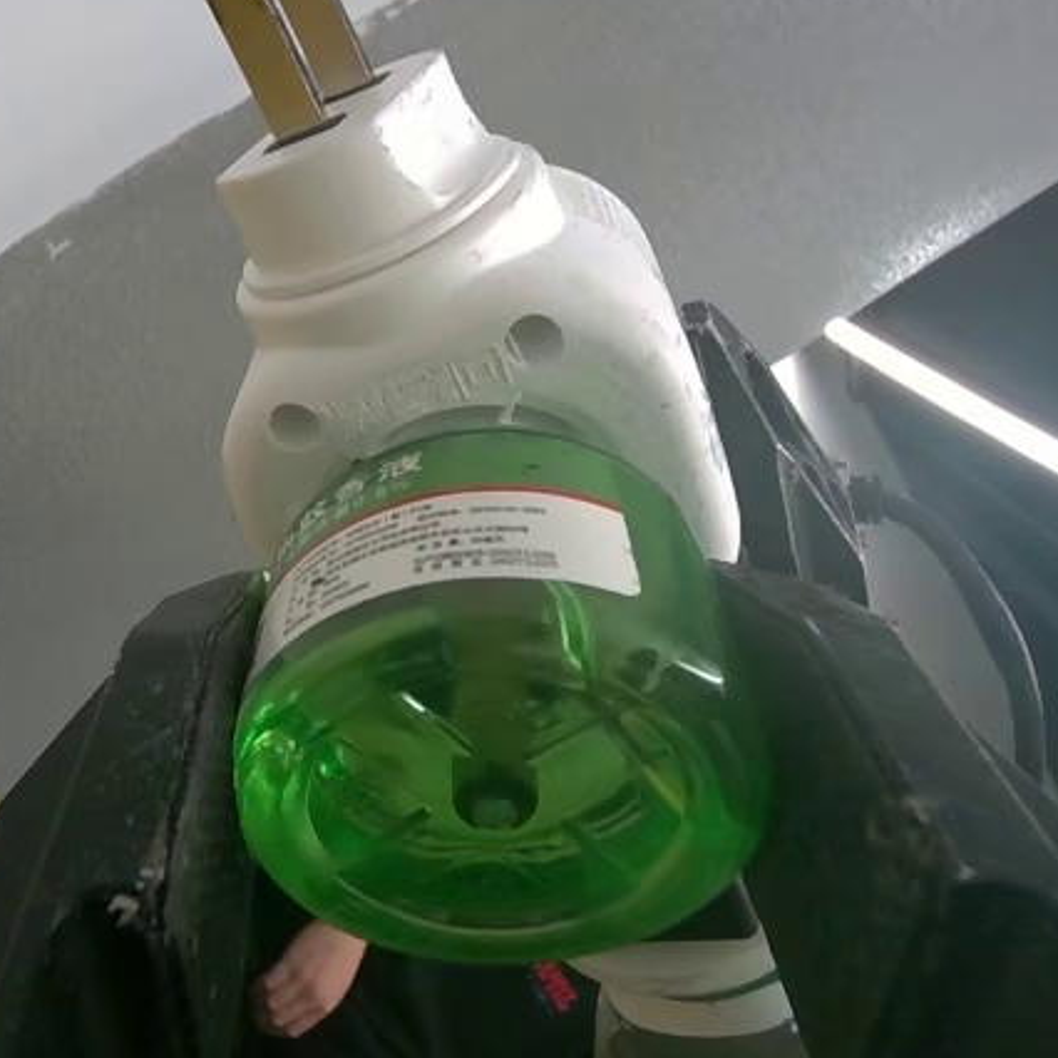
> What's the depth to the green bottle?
about 0.074 meters
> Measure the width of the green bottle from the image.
about 0.037 meters
